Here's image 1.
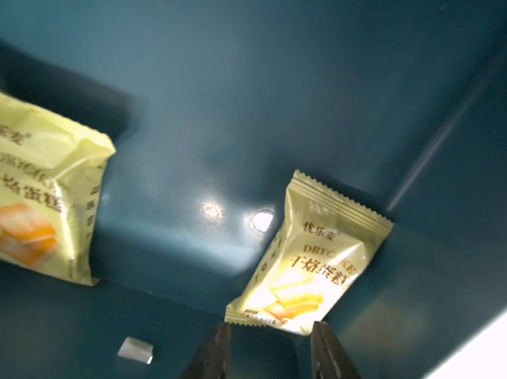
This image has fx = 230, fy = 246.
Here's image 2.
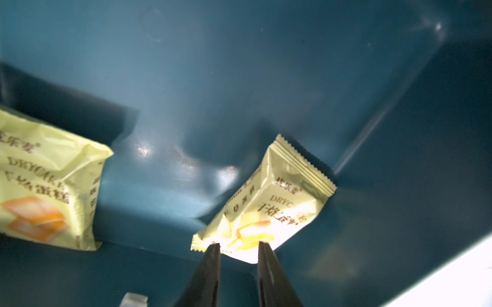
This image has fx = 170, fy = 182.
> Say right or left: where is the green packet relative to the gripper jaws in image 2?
left
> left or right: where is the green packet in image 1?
right
